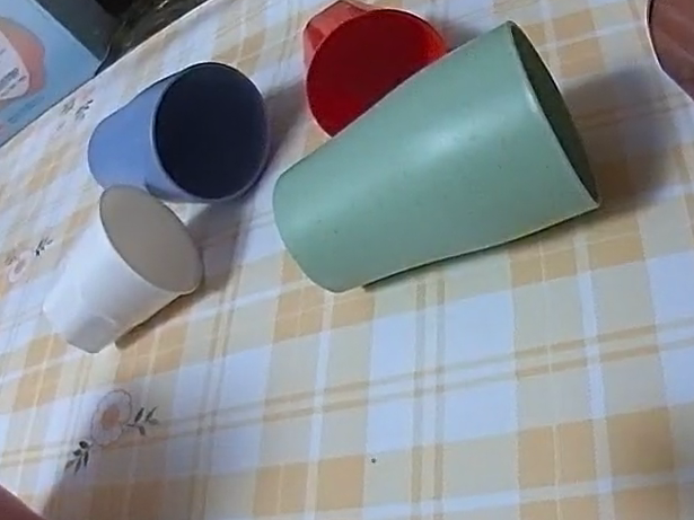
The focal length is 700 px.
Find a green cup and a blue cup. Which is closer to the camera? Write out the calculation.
Green cup: pixel (470, 160), depth ≈ 20.7 cm
Blue cup: pixel (193, 140), depth ≈ 31.9 cm
Depths: 20.7 < 31.9
Answer: green cup
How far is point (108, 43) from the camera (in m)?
0.614
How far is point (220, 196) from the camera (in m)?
0.324
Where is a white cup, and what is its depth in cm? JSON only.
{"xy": [137, 257], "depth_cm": 28.3}
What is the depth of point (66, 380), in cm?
34.3
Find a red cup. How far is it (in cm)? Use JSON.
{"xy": [362, 53], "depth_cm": 27.8}
